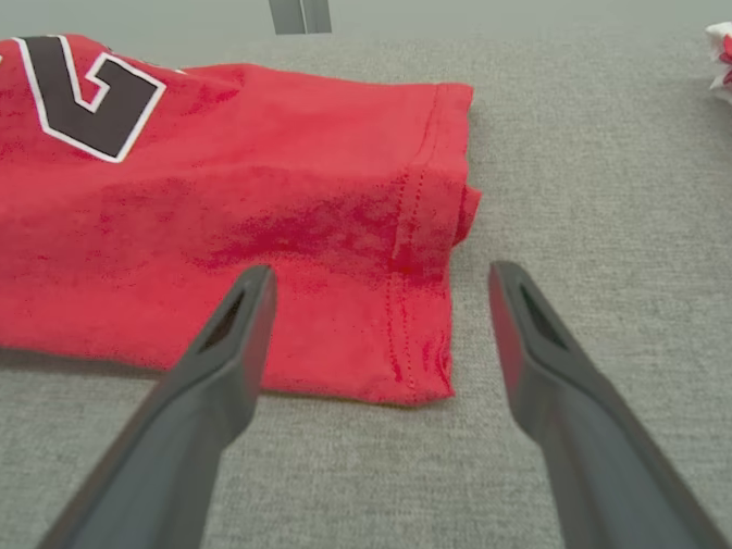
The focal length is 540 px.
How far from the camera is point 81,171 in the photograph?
0.670 feet

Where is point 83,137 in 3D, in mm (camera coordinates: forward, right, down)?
(214, -116, -56)

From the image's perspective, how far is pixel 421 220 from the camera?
0.547ft

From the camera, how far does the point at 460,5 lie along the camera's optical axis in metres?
0.62

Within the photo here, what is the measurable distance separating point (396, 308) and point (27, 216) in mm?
120

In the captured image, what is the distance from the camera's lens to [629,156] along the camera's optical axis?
0.738ft

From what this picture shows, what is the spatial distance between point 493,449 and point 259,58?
282 mm

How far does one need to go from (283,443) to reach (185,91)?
164 millimetres

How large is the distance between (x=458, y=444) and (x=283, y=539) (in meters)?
0.05

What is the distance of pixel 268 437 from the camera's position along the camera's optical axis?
0.15 m

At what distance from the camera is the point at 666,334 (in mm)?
164

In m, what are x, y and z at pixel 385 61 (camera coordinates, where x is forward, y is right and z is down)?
(0.314, 0.012, -0.128)

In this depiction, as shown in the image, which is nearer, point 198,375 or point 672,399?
point 198,375

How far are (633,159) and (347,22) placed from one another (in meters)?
0.53

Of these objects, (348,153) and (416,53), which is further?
(416,53)

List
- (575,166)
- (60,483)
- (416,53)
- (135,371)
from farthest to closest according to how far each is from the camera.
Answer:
1. (416,53)
2. (575,166)
3. (135,371)
4. (60,483)

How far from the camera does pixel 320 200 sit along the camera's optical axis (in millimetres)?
168

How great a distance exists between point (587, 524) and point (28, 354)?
0.585ft

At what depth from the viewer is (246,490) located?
145 mm

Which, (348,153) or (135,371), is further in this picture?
(348,153)

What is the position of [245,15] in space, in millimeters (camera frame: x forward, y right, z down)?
(670, -156, -337)

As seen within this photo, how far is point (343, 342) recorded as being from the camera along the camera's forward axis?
16.3 centimetres

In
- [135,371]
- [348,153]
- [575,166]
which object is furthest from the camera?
[575,166]
